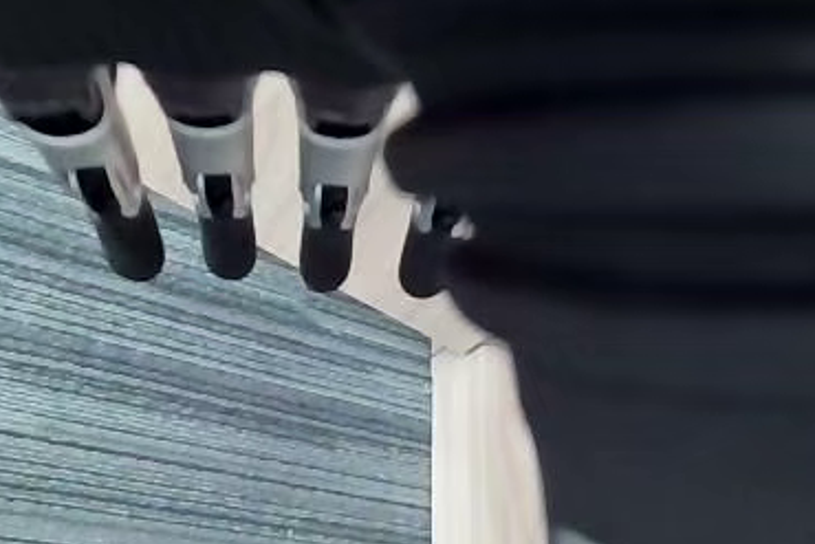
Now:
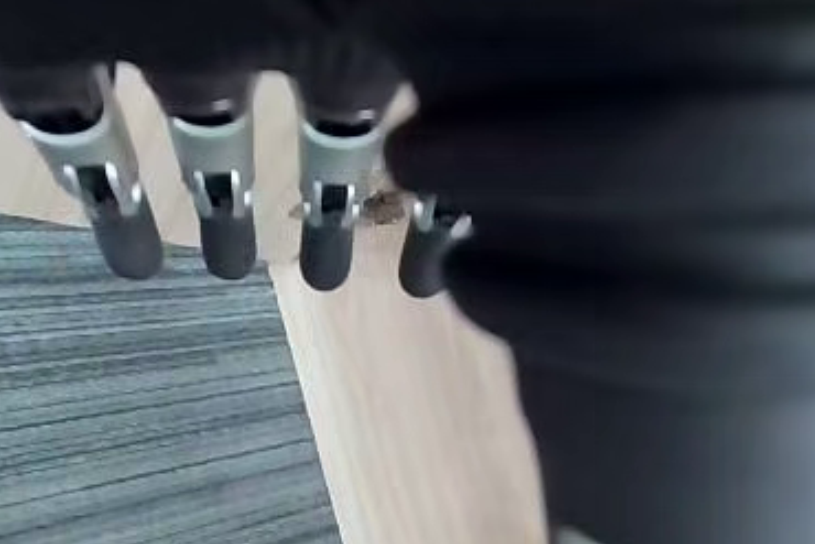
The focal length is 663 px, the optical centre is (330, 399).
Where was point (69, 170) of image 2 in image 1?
on the gripper
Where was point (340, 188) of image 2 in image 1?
on the gripper
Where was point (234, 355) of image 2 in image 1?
[358, 448]
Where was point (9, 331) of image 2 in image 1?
[103, 328]
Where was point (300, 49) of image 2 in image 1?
on the gripper
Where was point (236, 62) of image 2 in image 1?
on the gripper
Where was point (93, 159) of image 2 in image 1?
on the gripper
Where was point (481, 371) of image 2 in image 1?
out of view
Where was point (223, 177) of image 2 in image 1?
on the gripper
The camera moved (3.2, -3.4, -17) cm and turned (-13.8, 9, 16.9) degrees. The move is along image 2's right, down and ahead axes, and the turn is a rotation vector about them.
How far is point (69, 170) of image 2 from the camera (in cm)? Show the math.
Same point in image 1: it moves with the camera, so can't triangulate
Depth ≈ 13.2 cm
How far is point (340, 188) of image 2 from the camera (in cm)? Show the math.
Same point in image 1: it moves with the camera, so can't triangulate
Depth ≈ 13.7 cm
